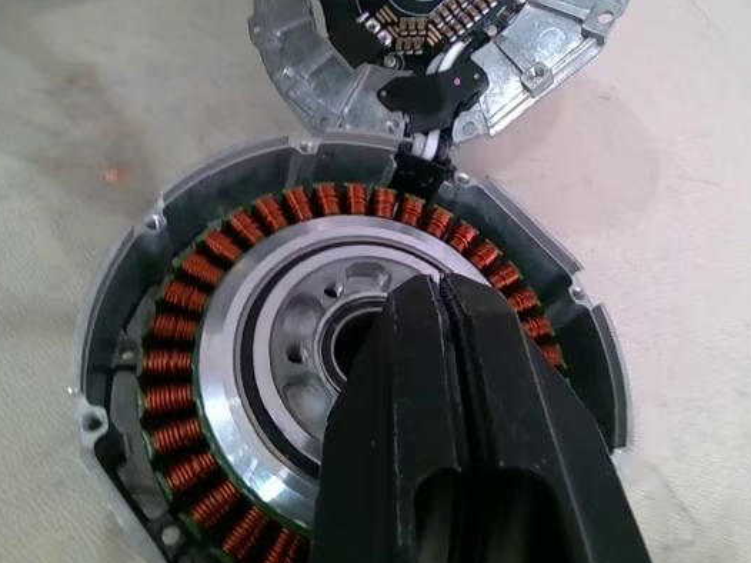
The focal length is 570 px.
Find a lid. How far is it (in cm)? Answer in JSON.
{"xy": [423, 23], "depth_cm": 12.7}
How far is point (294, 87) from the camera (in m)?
0.13
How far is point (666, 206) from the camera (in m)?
0.17
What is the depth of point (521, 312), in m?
0.11
